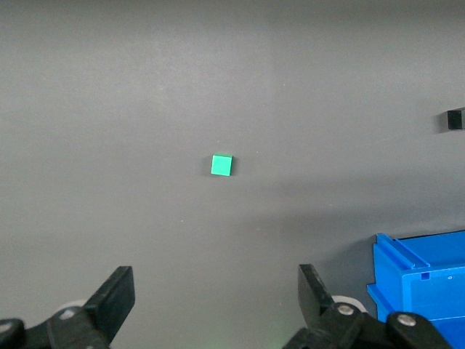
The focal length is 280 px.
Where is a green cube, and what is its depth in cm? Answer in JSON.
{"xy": [221, 166], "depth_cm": 53.7}
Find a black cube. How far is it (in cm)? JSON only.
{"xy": [454, 118], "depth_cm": 52.7}
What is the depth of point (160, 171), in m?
0.572
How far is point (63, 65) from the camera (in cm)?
53.3
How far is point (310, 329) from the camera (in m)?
0.089
